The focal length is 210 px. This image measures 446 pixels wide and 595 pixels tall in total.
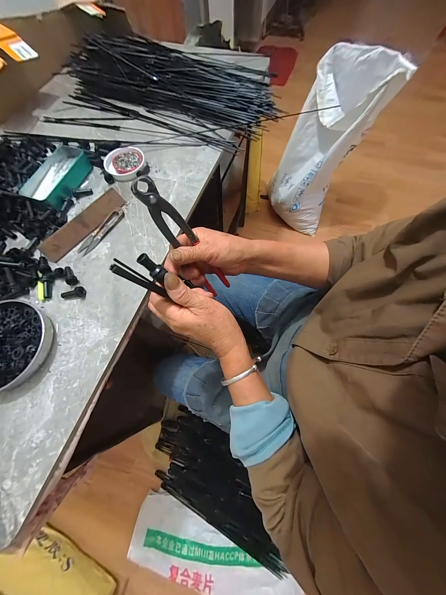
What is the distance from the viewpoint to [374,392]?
0.606 feet

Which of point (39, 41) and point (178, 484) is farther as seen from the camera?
point (178, 484)

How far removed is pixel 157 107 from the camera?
1.819ft

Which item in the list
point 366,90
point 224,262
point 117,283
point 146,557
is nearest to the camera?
point 224,262

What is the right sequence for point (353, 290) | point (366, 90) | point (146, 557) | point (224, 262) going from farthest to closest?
1. point (366, 90)
2. point (146, 557)
3. point (224, 262)
4. point (353, 290)

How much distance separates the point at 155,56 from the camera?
569 millimetres

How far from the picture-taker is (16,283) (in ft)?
1.223

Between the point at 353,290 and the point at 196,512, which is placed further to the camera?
the point at 196,512

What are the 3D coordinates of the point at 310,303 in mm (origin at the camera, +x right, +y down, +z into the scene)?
(198, 13, 476)

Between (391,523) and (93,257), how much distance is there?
489 mm

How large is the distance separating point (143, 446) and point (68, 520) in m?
0.379

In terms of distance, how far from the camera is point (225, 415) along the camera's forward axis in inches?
18.51

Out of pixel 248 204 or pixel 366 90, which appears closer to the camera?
pixel 366 90

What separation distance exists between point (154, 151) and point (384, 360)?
0.602 metres

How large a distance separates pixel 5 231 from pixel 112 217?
21.5cm

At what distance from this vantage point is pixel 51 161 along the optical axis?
474 mm

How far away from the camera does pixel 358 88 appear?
0.905 m

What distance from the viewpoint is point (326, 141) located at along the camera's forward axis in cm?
101.2

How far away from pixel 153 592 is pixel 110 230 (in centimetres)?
134.1

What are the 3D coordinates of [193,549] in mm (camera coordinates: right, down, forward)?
(-117, 982, 819)

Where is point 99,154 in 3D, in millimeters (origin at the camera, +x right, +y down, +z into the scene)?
(-294, -340, 500)

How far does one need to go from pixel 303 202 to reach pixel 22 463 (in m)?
1.383

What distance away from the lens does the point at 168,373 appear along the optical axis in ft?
1.788
